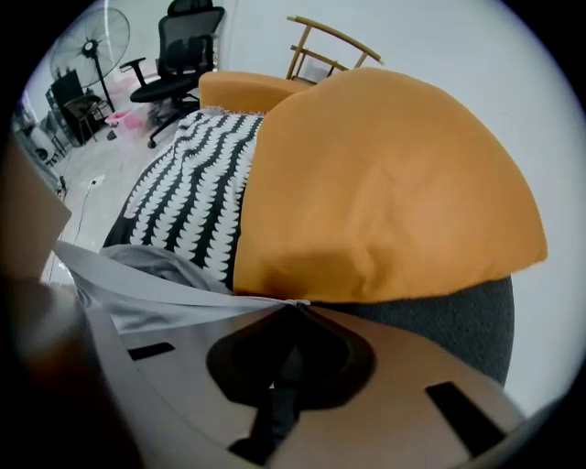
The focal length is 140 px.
How much more remote from the camera is point (208, 142) than point (220, 195)?
~2.0 inches

How much more remote from the camera is point (183, 266) than point (309, 264)?
~2.1 inches

How much more remote from the camera is point (214, 115) than point (193, 172)?
~4.8 inches

what's the real distance point (220, 195) to point (183, 266)
~6.0 inches

5 inches — is point (181, 247) closer than that to the camera? Answer yes or no.
no

